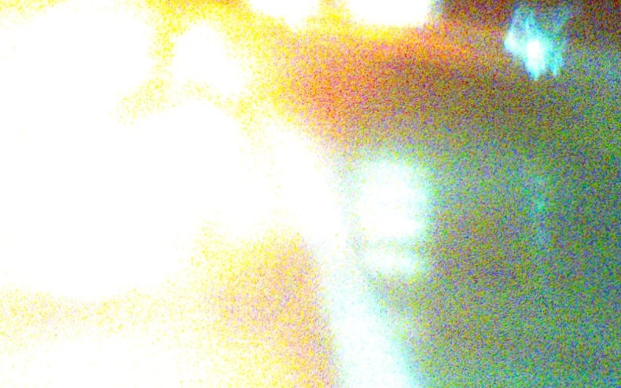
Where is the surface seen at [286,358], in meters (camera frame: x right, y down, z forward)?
(-0.12, 0.82, 13.63)

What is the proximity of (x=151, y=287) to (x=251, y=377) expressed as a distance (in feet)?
5.59

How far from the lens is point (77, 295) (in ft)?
46.9

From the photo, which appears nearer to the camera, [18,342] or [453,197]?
[18,342]

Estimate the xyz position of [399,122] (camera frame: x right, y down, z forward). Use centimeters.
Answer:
(207, -166, 6252)

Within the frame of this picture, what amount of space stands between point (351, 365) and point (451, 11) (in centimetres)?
4975

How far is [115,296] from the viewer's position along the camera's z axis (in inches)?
566

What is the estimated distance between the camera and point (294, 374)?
1299cm

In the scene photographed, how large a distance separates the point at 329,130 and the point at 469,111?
10.1 meters

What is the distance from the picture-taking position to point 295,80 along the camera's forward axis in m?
71.7

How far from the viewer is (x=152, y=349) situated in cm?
1411

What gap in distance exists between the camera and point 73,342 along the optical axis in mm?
14225

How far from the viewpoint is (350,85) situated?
62695 mm

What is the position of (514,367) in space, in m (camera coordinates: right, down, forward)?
(0.98, 0.83, 13.02)

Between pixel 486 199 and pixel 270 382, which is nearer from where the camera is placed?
pixel 270 382

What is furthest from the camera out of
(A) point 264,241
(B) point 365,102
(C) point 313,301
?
(B) point 365,102

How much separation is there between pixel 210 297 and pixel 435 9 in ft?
159

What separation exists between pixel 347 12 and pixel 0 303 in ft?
190

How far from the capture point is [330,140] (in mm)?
72316

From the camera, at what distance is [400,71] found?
62.6 meters

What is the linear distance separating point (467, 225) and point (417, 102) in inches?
121

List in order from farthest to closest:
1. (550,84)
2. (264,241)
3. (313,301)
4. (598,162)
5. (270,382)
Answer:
1. (550,84)
2. (598,162)
3. (313,301)
4. (264,241)
5. (270,382)

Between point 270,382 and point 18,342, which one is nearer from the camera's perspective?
point 270,382
